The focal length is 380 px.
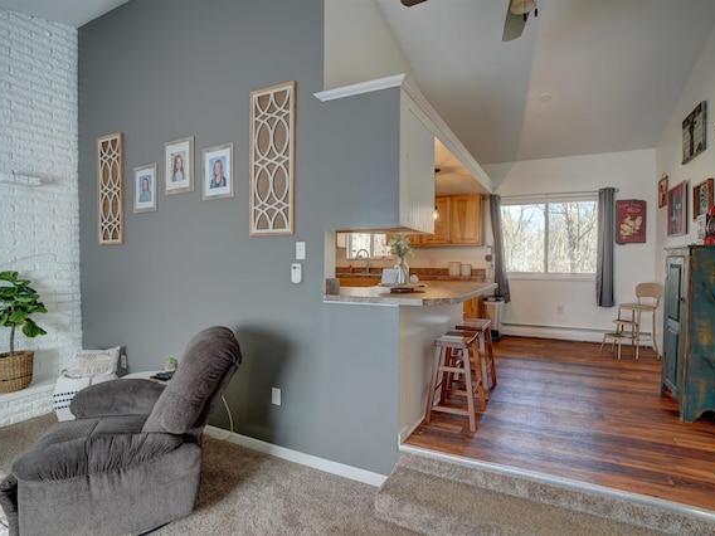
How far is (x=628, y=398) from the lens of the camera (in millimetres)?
3088

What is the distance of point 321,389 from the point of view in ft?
8.41

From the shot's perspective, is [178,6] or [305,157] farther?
[178,6]

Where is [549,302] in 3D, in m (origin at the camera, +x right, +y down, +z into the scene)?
(2.81, 0.51, 5.41)

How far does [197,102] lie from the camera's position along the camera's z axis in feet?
10.4

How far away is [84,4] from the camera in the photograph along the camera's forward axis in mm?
3753

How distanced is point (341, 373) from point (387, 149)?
147cm

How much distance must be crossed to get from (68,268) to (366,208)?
352 centimetres

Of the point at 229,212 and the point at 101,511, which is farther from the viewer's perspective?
the point at 229,212

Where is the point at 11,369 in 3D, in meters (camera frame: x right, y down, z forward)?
(-3.07, 0.90, 3.46)

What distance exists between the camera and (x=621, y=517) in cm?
181

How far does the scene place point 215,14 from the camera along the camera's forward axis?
10.1 ft

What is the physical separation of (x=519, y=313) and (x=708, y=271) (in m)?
3.11

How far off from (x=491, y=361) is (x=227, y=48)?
3444 millimetres

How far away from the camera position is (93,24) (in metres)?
4.01

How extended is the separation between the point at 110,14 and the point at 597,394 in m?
5.87

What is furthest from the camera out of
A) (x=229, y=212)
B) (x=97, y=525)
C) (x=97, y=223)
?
(x=97, y=223)

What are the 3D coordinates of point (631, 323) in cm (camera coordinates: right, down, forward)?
(336, 69, 450)

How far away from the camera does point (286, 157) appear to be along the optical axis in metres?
2.68

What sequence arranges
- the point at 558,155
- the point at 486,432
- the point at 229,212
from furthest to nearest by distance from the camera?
the point at 558,155 → the point at 229,212 → the point at 486,432

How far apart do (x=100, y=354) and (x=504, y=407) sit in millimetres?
3604

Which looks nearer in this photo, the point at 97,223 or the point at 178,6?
the point at 178,6

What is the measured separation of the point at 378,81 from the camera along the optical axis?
2319mm
